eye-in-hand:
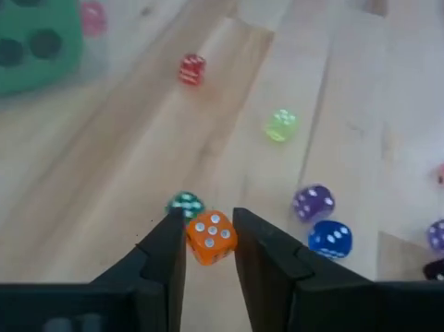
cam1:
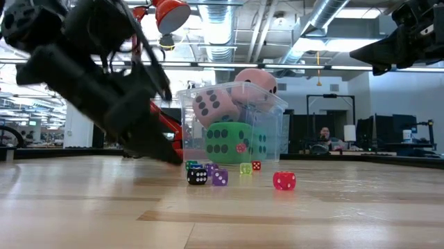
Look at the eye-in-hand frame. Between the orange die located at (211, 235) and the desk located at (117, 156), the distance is 8.1 centimetres.
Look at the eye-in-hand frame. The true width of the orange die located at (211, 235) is 1.6 centimetres.
